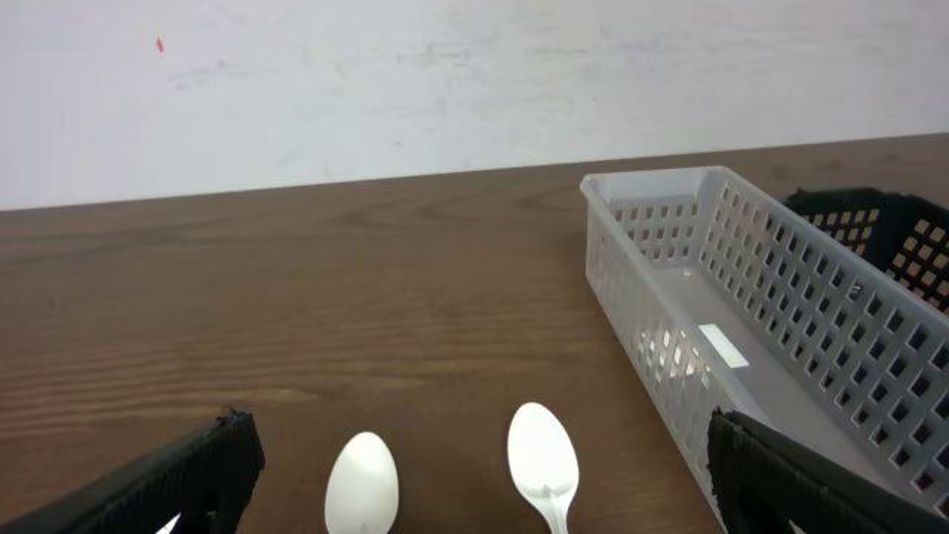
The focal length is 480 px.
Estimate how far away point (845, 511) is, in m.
0.06
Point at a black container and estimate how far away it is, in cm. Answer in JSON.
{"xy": [887, 224], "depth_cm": 36.5}
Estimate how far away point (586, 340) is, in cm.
35.6
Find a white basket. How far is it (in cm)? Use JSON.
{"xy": [706, 257], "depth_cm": 41.2}
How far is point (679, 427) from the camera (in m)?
0.28
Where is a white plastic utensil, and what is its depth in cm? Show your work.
Position in the image: (541, 457)
Opposite edges: (512, 477), (575, 461)
Apparent size = sqrt((575 - 512)^2 + (477 - 461)^2) = 65 px
True size: about 3.6 cm
Distance = focal length * true size / apparent size = 480 * 3.6 / 65 = 26.6 cm
